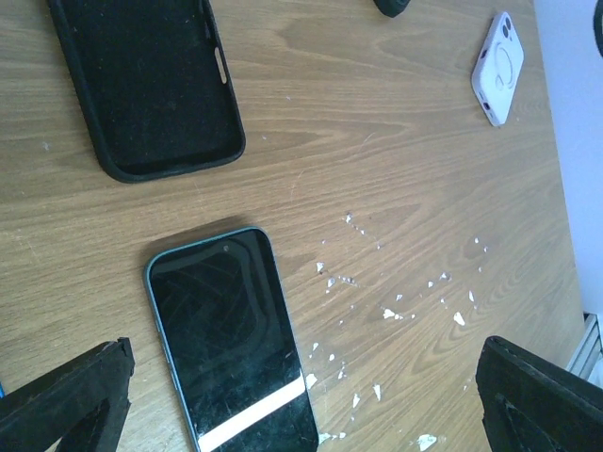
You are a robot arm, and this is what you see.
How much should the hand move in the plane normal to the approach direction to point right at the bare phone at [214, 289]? Move the gripper 4.5 centimeters to the left and 3.9 centimeters down.
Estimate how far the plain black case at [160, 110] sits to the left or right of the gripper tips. My estimate is 7.0 centimeters to the left.
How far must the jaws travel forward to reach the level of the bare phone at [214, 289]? The bare phone at [214, 289] is 8.8 centimeters ahead.
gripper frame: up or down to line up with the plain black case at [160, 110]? The gripper should go up.
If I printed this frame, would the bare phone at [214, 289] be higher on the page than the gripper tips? Yes.
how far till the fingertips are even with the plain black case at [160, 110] About 11.9 centimeters, forward only.
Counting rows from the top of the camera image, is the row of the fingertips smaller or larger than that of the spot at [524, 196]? The row number is larger for the fingertips.
